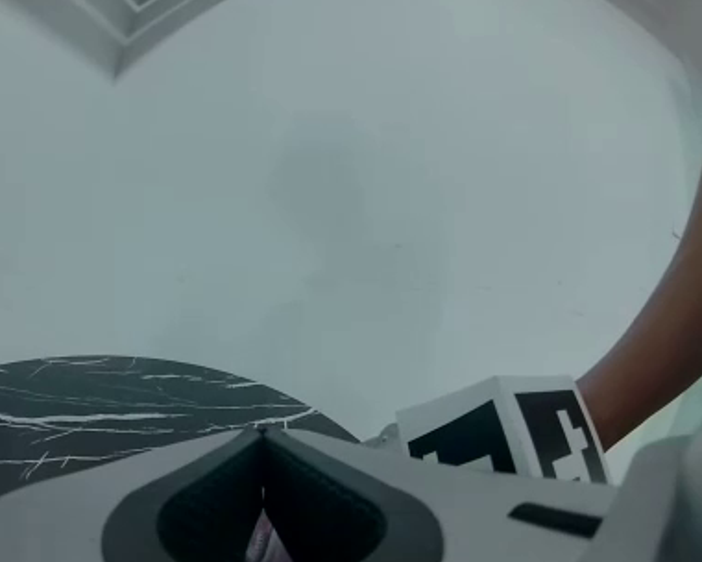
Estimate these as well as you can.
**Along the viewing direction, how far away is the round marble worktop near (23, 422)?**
18.2 cm.

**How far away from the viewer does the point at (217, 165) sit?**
71.2 cm.

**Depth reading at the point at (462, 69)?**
75.8 cm.

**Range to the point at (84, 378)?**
34.1 cm.

